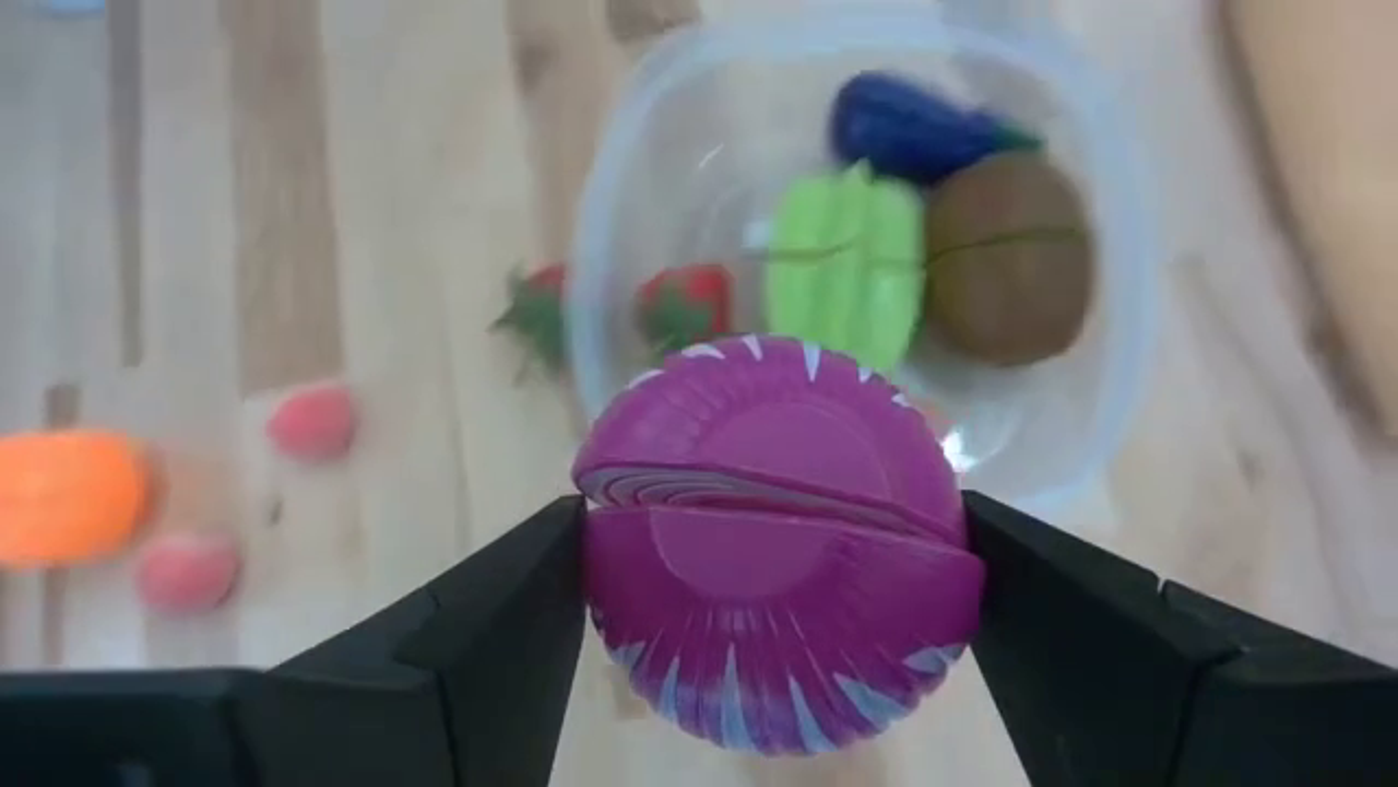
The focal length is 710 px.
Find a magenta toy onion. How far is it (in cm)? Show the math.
Pixel: (769, 543)
Edges: (709, 344), (837, 748)
Apparent size = √((837 − 709)² + (748 − 344)²) = 424 px
Actual size ≈ 5.3 cm
Depth = focal length × actual size ÷ apparent size = 710 × 5.3 ÷ 424 = 8.9 cm
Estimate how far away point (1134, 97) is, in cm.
26.4
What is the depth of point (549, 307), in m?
0.243
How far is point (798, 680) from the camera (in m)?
0.083
